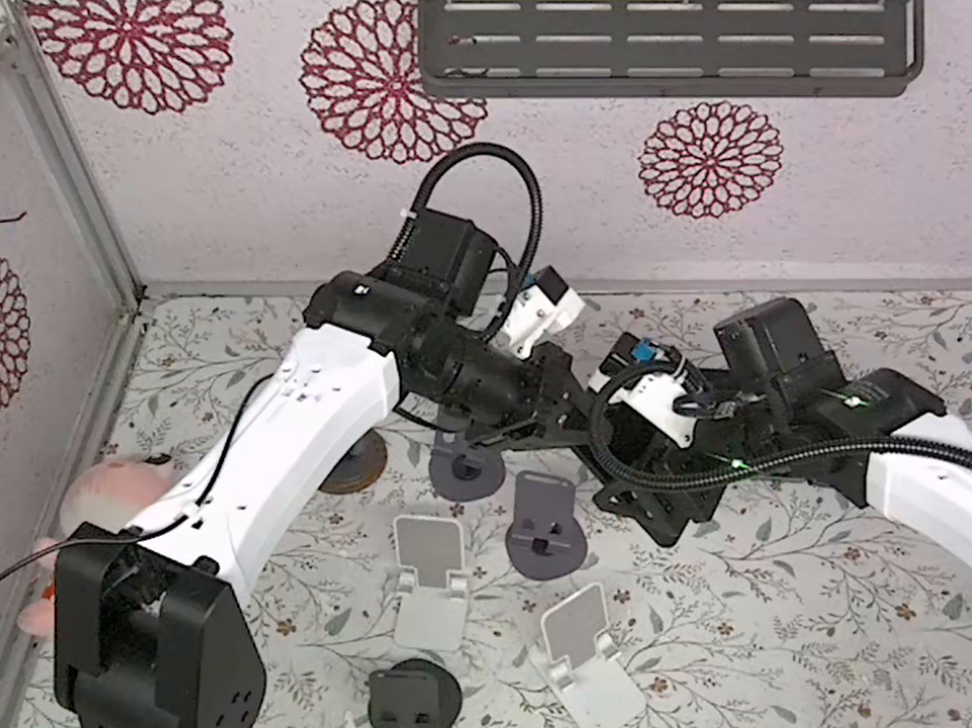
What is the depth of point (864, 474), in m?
0.598
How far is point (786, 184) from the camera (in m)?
1.181
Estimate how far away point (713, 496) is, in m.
0.748
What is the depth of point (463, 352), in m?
0.701
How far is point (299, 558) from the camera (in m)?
0.994
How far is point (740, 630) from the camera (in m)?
0.944
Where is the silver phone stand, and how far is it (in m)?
(430, 554), 0.914 m
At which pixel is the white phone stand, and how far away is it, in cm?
(589, 668), 89.9 cm
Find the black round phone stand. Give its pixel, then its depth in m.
(416, 707), 0.846 m
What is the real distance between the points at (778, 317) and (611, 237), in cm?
59.0
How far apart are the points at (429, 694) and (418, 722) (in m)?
0.045
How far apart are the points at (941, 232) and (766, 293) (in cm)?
23.8
